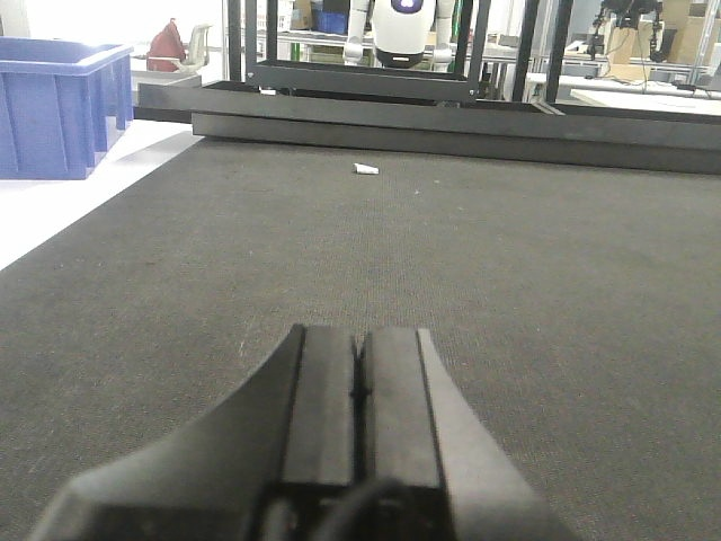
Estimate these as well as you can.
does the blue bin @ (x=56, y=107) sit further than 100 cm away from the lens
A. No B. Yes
A
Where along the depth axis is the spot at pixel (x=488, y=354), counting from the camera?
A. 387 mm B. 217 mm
A
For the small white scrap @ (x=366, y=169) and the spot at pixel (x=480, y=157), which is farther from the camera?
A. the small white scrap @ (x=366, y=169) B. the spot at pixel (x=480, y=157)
B
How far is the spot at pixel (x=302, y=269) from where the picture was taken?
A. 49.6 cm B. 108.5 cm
A
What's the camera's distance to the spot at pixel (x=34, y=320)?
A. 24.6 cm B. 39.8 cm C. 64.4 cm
B
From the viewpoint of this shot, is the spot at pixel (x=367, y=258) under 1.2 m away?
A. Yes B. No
A
